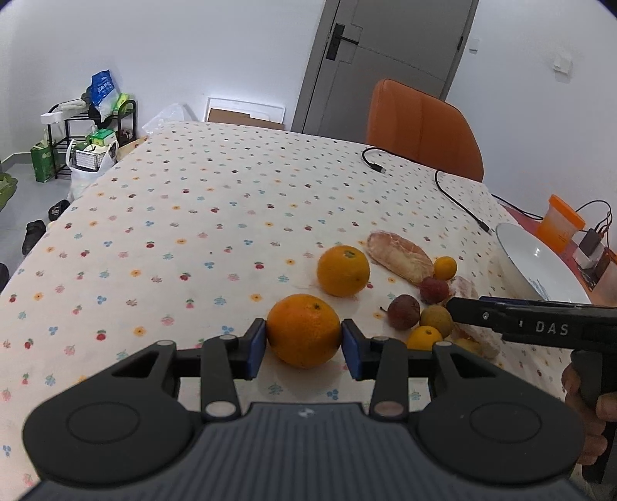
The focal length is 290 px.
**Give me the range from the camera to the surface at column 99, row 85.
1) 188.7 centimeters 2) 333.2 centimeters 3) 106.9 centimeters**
3

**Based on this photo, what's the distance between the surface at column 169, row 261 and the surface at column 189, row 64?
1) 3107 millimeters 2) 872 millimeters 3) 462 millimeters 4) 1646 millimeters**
4

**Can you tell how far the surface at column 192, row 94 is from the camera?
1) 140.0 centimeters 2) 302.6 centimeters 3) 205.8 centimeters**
1

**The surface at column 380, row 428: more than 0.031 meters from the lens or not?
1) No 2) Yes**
2

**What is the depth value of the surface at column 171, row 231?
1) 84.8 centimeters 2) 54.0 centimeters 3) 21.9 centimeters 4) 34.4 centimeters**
3

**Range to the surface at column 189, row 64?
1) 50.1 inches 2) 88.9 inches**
1

